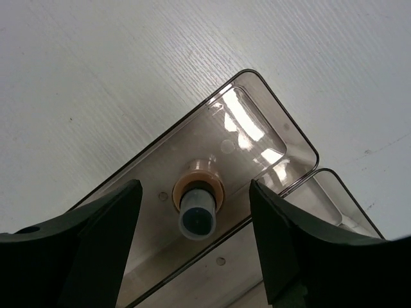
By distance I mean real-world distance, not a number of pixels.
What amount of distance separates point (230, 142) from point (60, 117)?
0.486 ft

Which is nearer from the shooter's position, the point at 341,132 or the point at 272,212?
the point at 272,212

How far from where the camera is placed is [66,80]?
211 millimetres

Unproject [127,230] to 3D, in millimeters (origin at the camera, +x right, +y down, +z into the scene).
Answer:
(-39, 36, 124)

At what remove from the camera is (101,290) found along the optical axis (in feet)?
0.313

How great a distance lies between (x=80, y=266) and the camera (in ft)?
0.258

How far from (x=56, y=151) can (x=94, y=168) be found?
3.7 centimetres

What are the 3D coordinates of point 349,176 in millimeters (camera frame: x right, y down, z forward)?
(127, 17, 221)

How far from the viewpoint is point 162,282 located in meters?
0.178

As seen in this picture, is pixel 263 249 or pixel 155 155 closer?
pixel 263 249

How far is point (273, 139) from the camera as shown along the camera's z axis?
0.216m

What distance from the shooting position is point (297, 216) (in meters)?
0.091

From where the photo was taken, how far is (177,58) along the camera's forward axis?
0.207 metres

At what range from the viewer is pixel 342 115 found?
0.699 feet

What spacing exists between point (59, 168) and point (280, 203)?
0.198 m

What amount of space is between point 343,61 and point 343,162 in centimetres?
8.5

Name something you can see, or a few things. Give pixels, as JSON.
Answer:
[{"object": "clear box", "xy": [247, 125]}]
